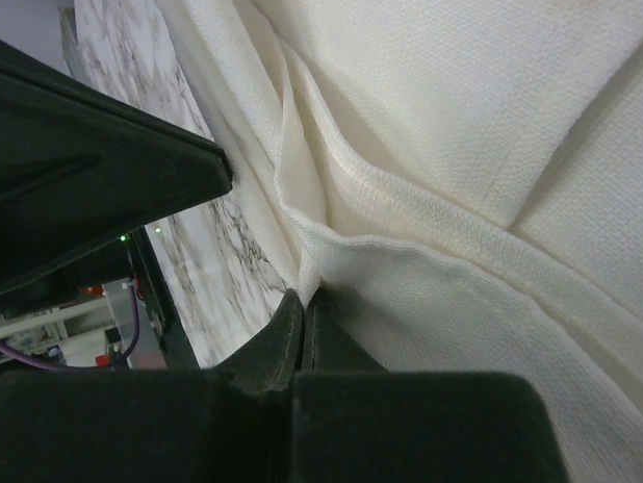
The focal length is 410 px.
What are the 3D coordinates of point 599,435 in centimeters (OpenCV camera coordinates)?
(5.5, 3.8, 7.8)

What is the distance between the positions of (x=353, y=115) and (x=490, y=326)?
0.216 ft

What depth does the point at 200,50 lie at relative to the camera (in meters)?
0.13

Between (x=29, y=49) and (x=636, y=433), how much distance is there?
664 millimetres

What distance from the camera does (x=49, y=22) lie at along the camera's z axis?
19.24 inches

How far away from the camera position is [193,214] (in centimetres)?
27.2

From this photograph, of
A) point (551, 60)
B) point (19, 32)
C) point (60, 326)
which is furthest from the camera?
point (60, 326)

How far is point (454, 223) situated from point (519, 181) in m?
0.02

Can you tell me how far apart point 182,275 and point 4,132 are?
24.0 centimetres

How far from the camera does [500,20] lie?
8.0 centimetres

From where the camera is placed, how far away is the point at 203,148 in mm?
125

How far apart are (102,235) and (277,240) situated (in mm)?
55

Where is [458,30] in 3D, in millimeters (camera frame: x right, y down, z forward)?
(30, -46, 88)

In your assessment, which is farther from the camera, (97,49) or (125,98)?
(97,49)

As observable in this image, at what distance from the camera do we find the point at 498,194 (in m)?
0.09

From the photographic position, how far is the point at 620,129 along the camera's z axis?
69 millimetres

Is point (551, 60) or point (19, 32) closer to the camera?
point (551, 60)

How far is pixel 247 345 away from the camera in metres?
0.09

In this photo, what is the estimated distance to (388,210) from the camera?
0.10m

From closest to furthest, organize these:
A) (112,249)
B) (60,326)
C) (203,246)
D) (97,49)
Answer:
(203,246)
(97,49)
(112,249)
(60,326)

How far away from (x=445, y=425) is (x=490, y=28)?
81mm

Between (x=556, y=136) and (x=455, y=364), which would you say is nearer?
(x=556, y=136)

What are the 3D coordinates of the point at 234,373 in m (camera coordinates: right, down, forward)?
(-0.016, 0.024, 0.075)
